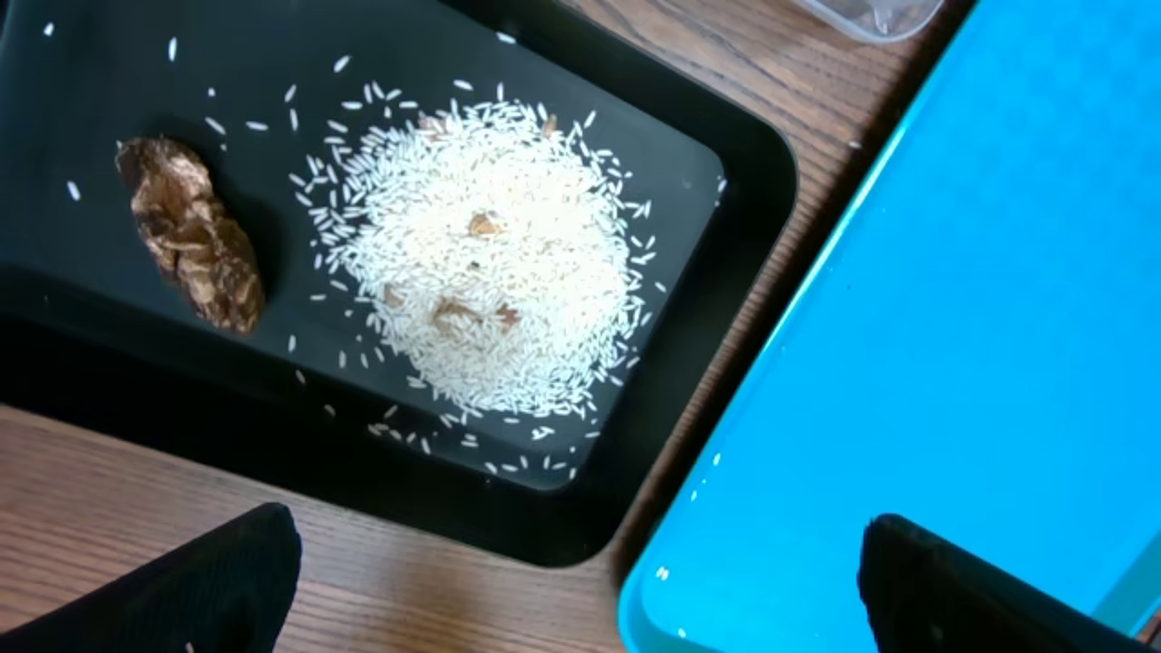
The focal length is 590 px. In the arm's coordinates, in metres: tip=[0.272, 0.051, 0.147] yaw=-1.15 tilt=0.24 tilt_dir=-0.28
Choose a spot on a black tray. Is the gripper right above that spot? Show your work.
Black tray: pixel (118, 365)
Where the gripper would land: (524, 312)
Gap right in the picture ≈ -0.152 m
Gap up in the picture ≈ -0.016 m
Picture right, in the arm's axes = (cos(yaw), sin(yaw)) = (cos(-1.15), sin(-1.15)) = (0.408, -0.913)
Picture up, in the arm's axes = (-sin(yaw), cos(yaw)) = (0.913, 0.408)
Move = gap right × picture right + gap up × picture up = -0.152 × (0.408, -0.913) + (-0.016) × (0.913, 0.408) = (-0.077, 0.132) m
Target = tip + move = (0.272, 0.051) + (-0.077, 0.132) = (0.195, 0.183) m
Length of the move = √((-0.077)² + 0.132²) = 0.153 m
Lined up (within 0.02 m)? 0.153 ≥ 0.02, so no
